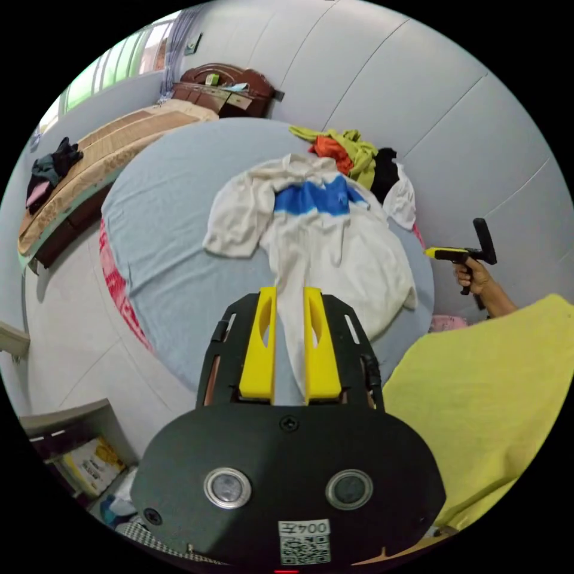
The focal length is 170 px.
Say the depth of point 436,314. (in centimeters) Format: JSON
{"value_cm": 99.9}
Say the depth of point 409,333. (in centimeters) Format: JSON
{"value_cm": 42.4}
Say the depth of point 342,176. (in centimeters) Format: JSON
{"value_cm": 49.1}
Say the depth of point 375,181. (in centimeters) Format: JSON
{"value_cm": 59.9}
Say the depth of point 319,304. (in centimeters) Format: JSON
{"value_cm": 10.4}
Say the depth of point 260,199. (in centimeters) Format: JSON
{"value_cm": 34.7}
